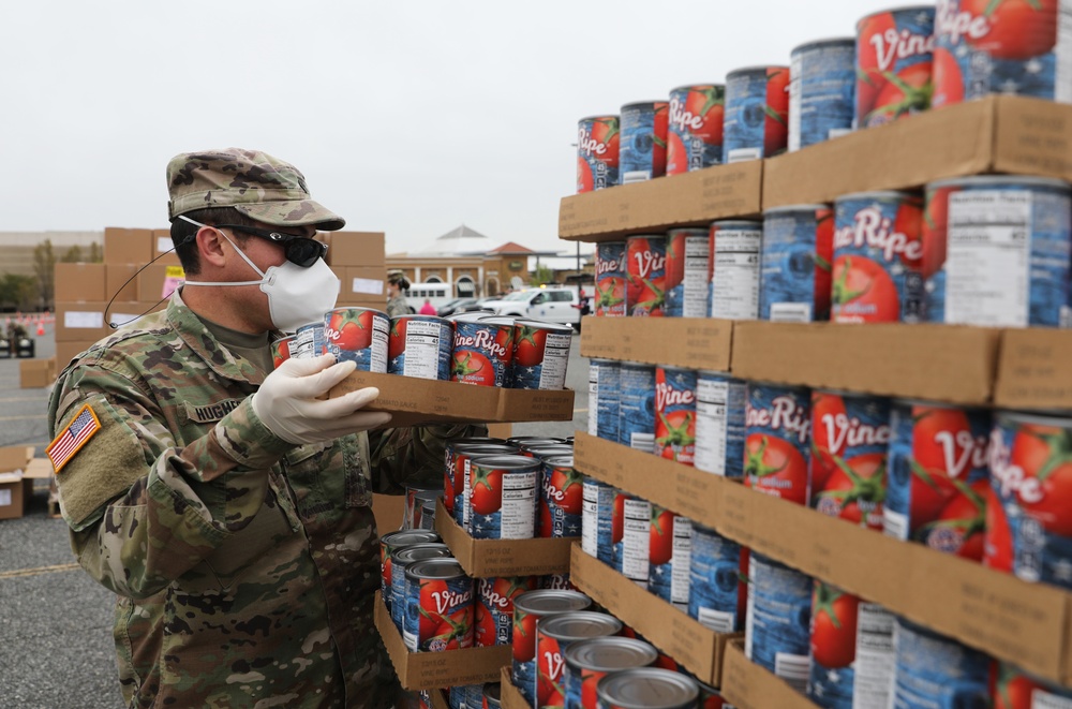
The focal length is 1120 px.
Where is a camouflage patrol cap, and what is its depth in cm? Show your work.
Pixel: (244, 189)
Endpoints: (167, 172), (345, 221)
Size in pixels = √((345 - 167)² + (221 - 172)²) = 185 px
Physical size ≈ 26.2 cm
Distance from the camera = focal length · physical size / size in pixels = 1120 · 26.2 / 185 = 158.6 cm
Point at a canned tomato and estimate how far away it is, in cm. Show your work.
Pixel: (938, 477)
Endpoints: (934, 404), (942, 550)
Size in pixels = √((942 - 934)² + (550 - 404)²) = 146 px
Physical size ≈ 11.2 cm
Distance from the camera = focal length · physical size / size in pixels = 1120 · 11.2 / 146 = 85.9 cm
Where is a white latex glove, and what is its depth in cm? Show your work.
Pixel: (310, 411)
Endpoints: (253, 395), (390, 415)
Size in pixels = √((390 - 253)² + (415 - 395)²) = 138 px
Physical size ≈ 16.1 cm
Distance from the camera = focal length · physical size / size in pixels = 1120 · 16.1 / 138 = 130.7 cm
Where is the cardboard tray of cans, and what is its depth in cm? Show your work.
Pixel: (457, 401)
Endpoints: (328, 393), (572, 410)
Size in pixels = √((572 - 328)² + (410 - 393)²) = 245 px
Physical size ≈ 29.4 cm
Distance from the camera = focal length · physical size / size in pixels = 1120 · 29.4 / 245 = 134.4 cm
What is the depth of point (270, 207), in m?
1.592
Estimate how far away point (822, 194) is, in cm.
95.4
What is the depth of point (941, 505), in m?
0.861
